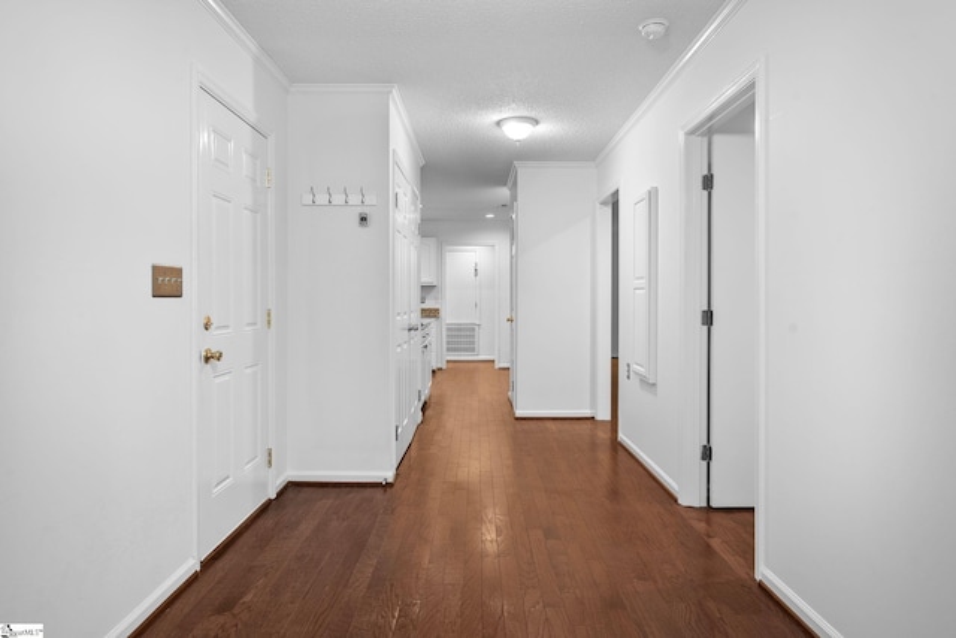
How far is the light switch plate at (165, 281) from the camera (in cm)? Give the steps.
Edges: (167, 265), (167, 298)
Physical size: about 12.7 cm
Size in pixels = 298 - 265 = 33 px
Focal length: about 590 px
Distance from the camera = focal length * physical size / size in pixels = 590 * 12.7 / 33 = 227.1 cm
